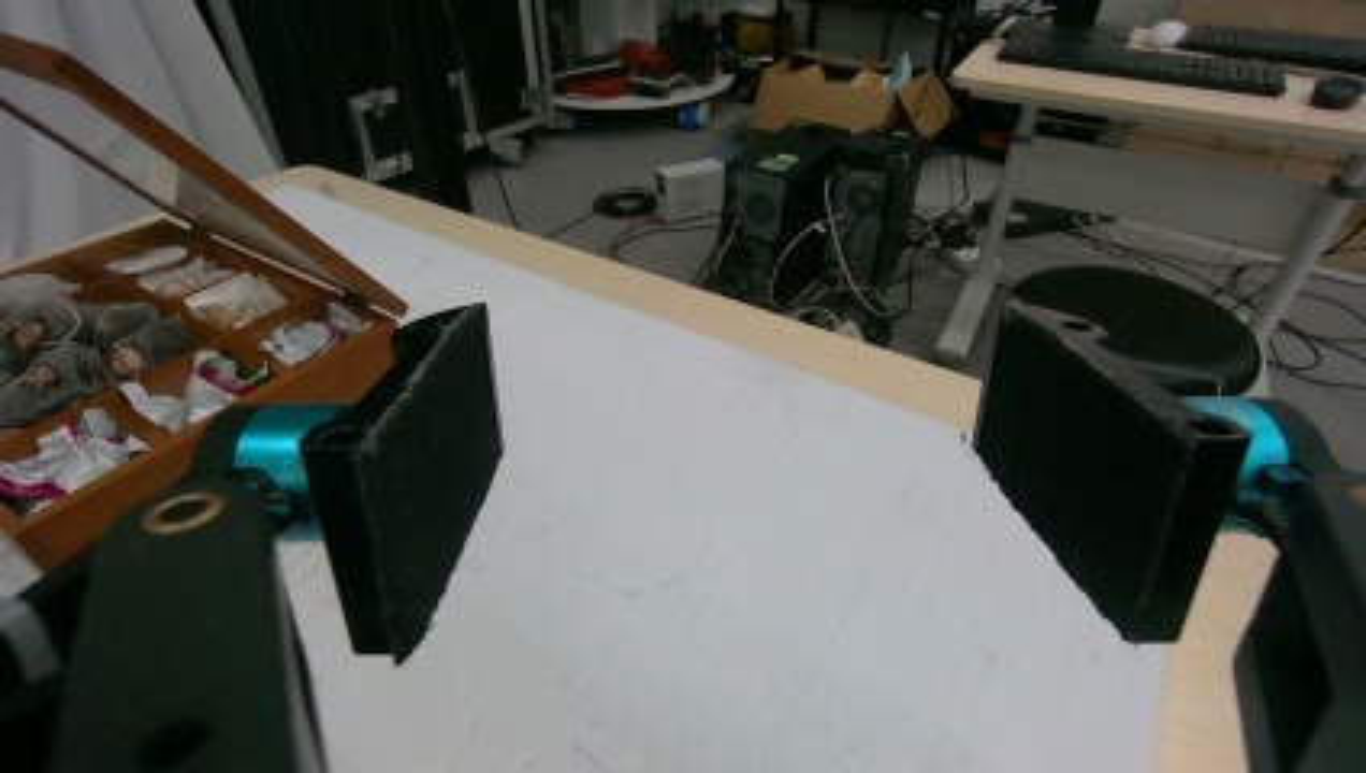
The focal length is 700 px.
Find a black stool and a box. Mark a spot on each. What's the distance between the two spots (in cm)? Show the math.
Black stool: at (1177, 336), depth: about 90.0 cm
Box: at (823, 88), depth: about 239.7 cm
Offset across the image: about 96.8 cm
Depth offset = 239.7 - 90.0 = 149.7 cm
Straight-line distance = sqrt(offset across the image^2 + depth offset^2) = sqrt(96.8^2 + 149.7^2) = 178.3 cm
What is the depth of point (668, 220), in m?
2.226
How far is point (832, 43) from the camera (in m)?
3.145
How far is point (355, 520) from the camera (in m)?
0.072
